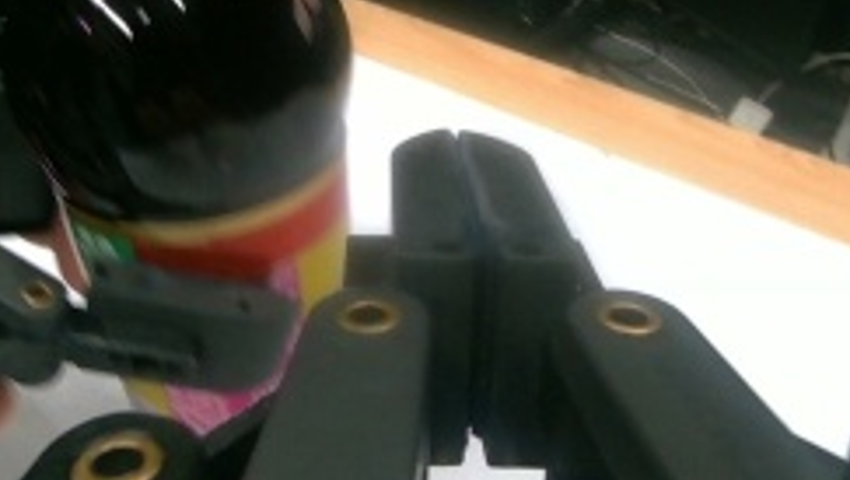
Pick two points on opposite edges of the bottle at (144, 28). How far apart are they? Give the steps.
Real size ~ 5.9 cm
Edges: (9, 25), (348, 33)
Size in pixels = sqrt((348 - 9)**2 + (33 - 25)**2) = 339 px
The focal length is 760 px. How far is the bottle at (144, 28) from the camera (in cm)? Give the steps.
Distance from the camera = focal length * real size / size in pixels = 760 * 5.9 / 339 = 13.2 cm
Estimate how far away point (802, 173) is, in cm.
40.2
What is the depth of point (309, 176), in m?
0.145
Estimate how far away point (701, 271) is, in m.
0.320
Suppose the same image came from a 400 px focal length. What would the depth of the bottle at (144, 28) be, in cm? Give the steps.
Distance from the camera = focal length * real size / size in pixels = 400 * 5.9 / 339 = 7.0 cm
